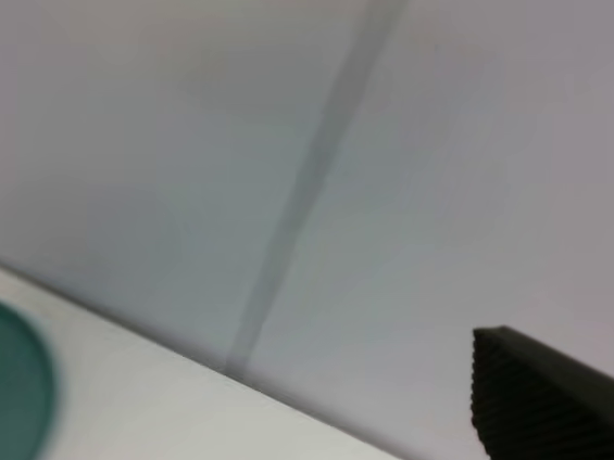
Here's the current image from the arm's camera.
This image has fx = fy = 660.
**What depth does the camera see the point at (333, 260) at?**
roughly 51.0cm

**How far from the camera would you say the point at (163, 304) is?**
roughly 62.4cm

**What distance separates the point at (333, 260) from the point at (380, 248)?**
roughly 4.4cm

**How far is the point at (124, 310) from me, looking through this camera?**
roughly 64.2cm

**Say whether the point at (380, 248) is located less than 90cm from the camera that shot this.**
yes

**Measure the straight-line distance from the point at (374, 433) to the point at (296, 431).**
roughly 7.0cm

